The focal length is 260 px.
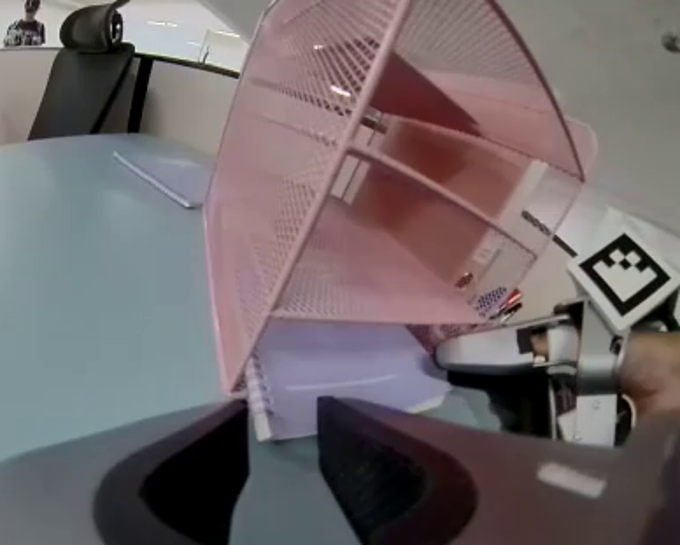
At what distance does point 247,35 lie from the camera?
3.358 metres

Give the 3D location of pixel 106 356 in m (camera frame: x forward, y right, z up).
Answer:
(0.121, -0.146, -0.056)

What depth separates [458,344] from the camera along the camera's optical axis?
0.706 ft

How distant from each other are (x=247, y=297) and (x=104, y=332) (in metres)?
0.112

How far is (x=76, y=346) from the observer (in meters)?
0.112

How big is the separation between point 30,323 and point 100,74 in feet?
2.597

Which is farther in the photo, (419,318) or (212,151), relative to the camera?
(212,151)

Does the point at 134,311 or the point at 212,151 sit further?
the point at 212,151

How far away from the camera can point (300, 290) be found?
14.4 centimetres

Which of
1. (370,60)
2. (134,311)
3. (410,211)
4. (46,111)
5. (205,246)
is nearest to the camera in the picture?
(370,60)

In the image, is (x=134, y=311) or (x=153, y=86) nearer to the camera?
(x=134, y=311)

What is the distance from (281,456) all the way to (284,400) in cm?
3.7

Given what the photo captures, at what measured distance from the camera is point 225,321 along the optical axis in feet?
0.568

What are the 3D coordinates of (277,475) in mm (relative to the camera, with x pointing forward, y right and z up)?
(128, -30, -119)

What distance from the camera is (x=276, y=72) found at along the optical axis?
160mm

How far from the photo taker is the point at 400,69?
18.1cm

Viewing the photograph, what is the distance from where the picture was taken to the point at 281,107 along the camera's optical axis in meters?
0.141

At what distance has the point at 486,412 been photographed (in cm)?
28.6

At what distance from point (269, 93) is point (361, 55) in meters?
0.118

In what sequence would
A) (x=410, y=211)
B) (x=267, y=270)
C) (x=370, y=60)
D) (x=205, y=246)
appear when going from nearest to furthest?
1. (x=370, y=60)
2. (x=267, y=270)
3. (x=205, y=246)
4. (x=410, y=211)

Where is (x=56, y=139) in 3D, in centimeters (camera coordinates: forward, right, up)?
(32.3, -58.8, 30.3)

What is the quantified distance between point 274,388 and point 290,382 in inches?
0.60

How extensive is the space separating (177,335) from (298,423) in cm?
10.8
